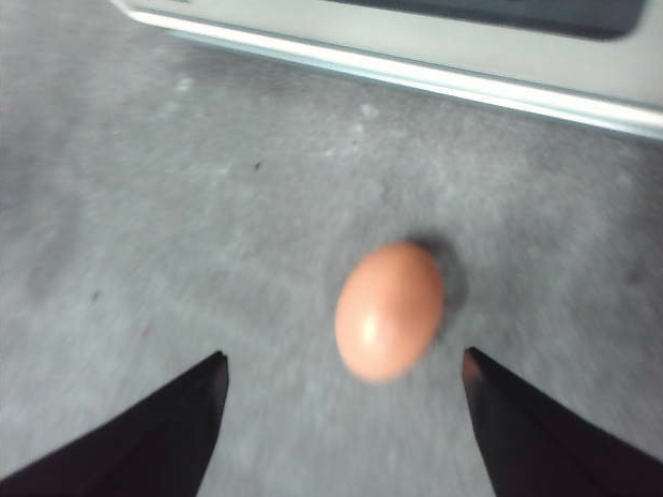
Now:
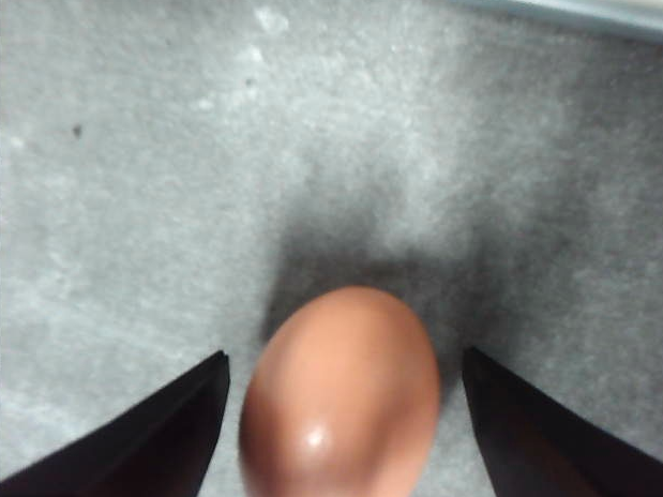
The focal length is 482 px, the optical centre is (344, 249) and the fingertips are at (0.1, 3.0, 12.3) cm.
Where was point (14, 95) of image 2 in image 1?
[224, 146]
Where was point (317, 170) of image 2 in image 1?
[387, 190]
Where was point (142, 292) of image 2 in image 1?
[283, 255]
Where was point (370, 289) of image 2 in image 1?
[408, 246]
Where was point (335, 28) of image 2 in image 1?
[403, 115]
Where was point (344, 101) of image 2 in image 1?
[405, 153]
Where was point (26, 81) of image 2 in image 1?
[231, 139]
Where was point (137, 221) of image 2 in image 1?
[285, 215]
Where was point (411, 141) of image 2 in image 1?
[441, 176]
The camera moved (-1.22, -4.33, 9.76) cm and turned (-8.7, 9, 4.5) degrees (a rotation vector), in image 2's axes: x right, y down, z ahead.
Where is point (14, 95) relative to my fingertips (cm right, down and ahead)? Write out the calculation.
Same point in image 1: (224, 146)
Lens distortion: small
With the camera's turn undone = (224, 146) rotated by (8.7, -9, -4.5) degrees = (120, 72)
Parallax in x = 120 − 14 = 106 px
Pixels from centre = 120 − 344 = -224 px
Depth = (focal length × move right − pixels from centre × move ahead) / parallax = (482 × (-1.22) − (-224) × 9.76) / 106 = (-588.04 − (-2186.24)) / 106 = 1598.2 / 106 = 15.1 cm
Right of the camera = (x − centre x) × depth / focal length = (14 − 344) × 15.1 / 482 = -10.3 cm
Down from the camera = (y − centre y) × depth / focal length = (95 − 249) × 15.1 / 482 = -4.8 cm
Offset = (right, down, depth) − fingertips = (-10.3, -4.8, 15.1) − (0.1, 3.0, 12.3) = (-10.4, -7.8, 2.8) cm
Is that point where the fingertips would close? no
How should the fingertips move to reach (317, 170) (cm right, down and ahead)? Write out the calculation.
Same point in image 1: (387, 190)
Lens distortion: small
With the camera's turn undone = (387, 190) rotated by (8.7, -9, -4.5) degrees = (303, 113)
Parallax in y = 113 − 170 = -57 px
Pixels from centre = 113 − 249 = -136 px
Depth = (focal length × move down − pixels from centre × move ahead) / parallax = (482 × (-4.33) − (-136) × 9.76) / (-57) = (-2087.06 − (-1327.36)) / (-57) = -759.7 / (-57) = 13.3 cm
Right of the camera = (x − centre x) × depth / focal length = (317 − 344) × 13.3 / 482 = -0.7 cm
Down from the camera = (y − centre y) × depth / focal length = (170 − 249) × 13.3 / 482 = -2.2 cm
Offset = (right, down, depth) − fingertips = (-0.7, -2.2, 13.3) − (0.1, 3.0, 12.3) = (-0.8, -5.2, 1.0) cm
Is that point where the fingertips would close? no
